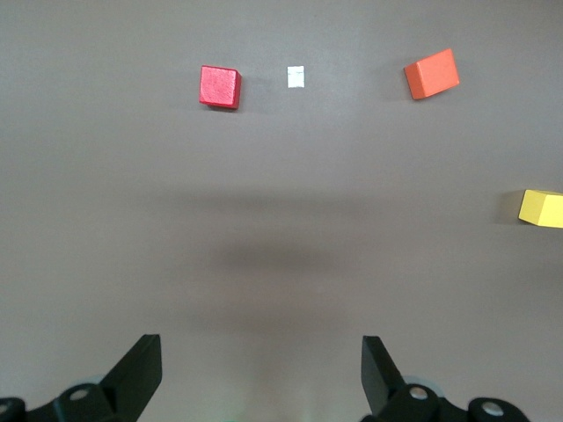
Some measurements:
Query: To put the orange-red cube @ (431,75) on the opposite side of the yellow block @ (542,206) in the camera's view, should it be moved right or left?
Result: right
Query: Which way, right or left in the camera view, would the red block @ (220,83) need to slide to close the horizontal gap with the orange-red cube @ (431,75)?
Result: right
Query: If the arms must not cross, with one working from the image's left and the other from its right, which object goes to the left arm, the yellow block @ (542,206) or the red block @ (220,83)?
Result: the red block
Query: If the picture loses rows of pixels from its bottom, does the yellow block @ (542,206) outlast the orange-red cube @ (431,75)?
Result: no
